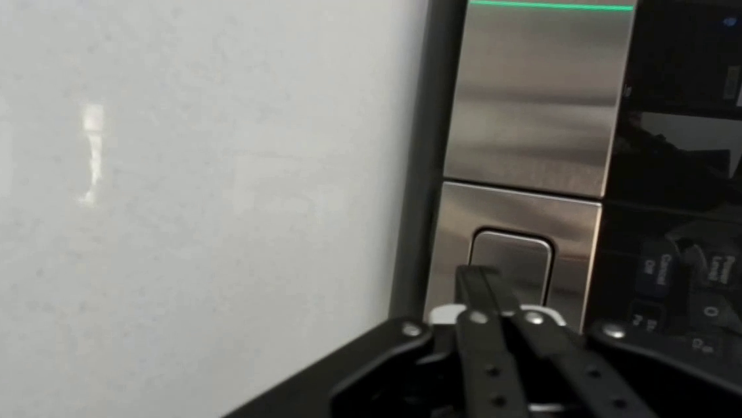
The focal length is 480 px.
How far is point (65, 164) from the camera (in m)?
0.068
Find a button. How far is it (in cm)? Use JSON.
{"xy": [647, 314], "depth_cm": 17.7}
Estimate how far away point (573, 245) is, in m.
0.181
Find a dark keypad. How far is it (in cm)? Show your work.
Position in the image: (659, 254)
Edge pixels: (651, 296), (662, 240)
Apparent size = √((662 − 651)² + (296 − 240)²) = 57 px
Actual size ≈ 2.1 cm
Distance = focal length × actual size / apparent size = 480 × 2.1 / 57 = 17.7 cm
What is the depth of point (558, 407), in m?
0.093
